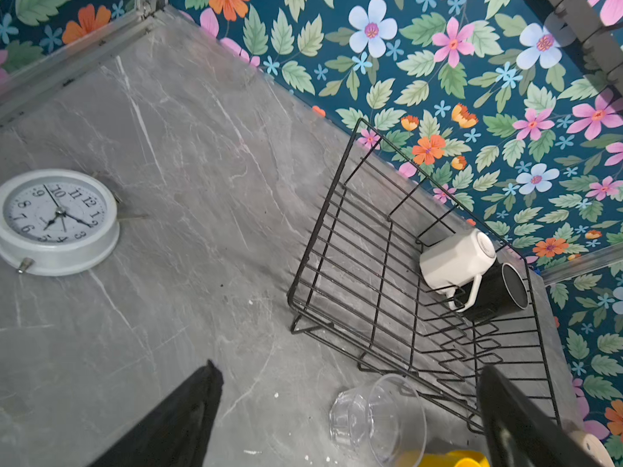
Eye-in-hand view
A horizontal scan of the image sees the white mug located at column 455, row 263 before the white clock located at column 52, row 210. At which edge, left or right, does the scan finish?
left
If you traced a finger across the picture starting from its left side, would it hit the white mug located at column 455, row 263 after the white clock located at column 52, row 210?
yes
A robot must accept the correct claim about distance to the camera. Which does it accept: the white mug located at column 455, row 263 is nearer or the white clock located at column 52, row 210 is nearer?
the white clock is nearer
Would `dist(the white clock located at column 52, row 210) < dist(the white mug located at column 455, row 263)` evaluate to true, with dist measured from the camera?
yes
